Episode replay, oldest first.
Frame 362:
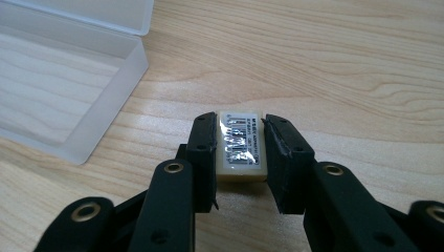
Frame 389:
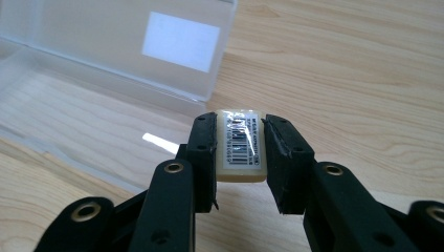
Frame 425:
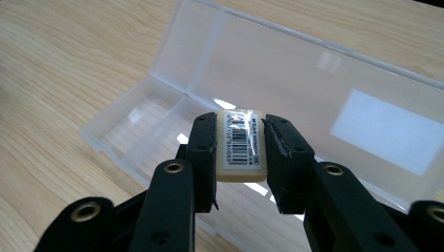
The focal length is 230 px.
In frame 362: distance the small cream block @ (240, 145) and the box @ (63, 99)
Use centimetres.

About 10.5 cm.

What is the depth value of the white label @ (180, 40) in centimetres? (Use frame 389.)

About 16.2 cm.

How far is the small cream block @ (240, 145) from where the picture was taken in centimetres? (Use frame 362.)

About 9.0 cm.

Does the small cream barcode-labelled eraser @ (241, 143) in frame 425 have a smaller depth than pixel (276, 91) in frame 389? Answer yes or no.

Yes.

